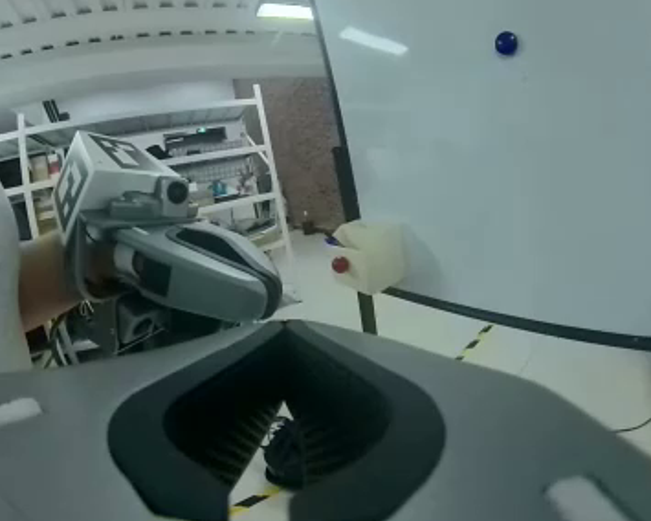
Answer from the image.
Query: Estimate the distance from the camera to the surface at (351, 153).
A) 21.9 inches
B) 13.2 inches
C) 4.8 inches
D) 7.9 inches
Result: A
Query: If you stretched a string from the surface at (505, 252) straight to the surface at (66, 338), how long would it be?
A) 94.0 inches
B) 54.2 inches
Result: A
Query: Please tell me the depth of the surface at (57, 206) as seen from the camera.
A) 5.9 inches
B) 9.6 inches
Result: A
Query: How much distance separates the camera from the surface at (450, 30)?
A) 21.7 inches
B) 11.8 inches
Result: B
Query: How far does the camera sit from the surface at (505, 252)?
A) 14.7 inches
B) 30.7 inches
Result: A
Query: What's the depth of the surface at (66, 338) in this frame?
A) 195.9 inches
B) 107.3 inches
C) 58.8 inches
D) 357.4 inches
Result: C
